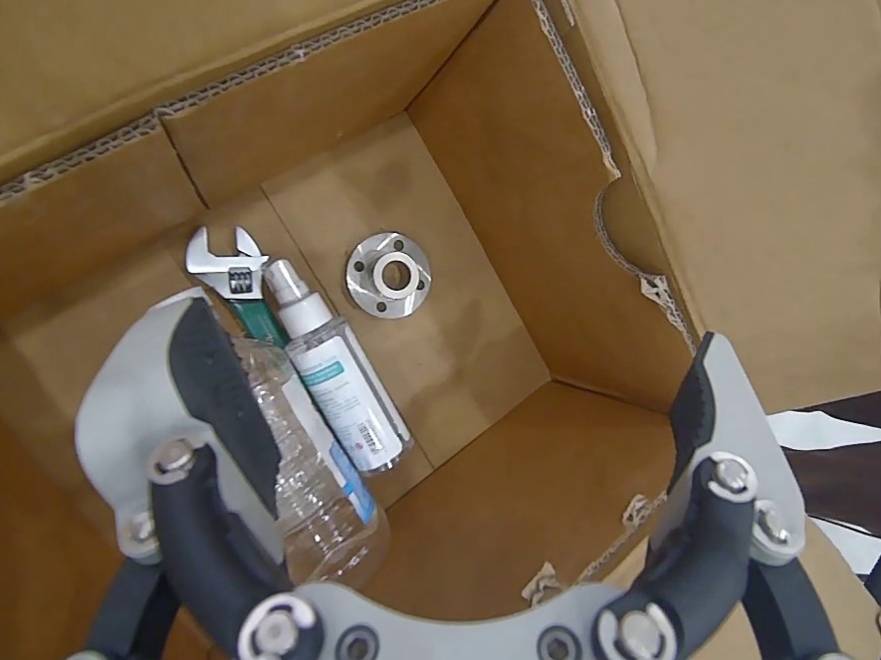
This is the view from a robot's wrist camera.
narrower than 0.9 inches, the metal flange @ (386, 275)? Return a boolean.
false

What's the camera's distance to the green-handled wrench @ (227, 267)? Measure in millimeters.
about 261 millimeters

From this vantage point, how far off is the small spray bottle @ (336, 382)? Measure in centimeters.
about 26.6 centimeters

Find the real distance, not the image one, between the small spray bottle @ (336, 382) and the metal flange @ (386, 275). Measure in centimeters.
about 7.6 centimeters

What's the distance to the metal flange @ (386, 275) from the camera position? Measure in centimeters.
about 30.1 centimeters

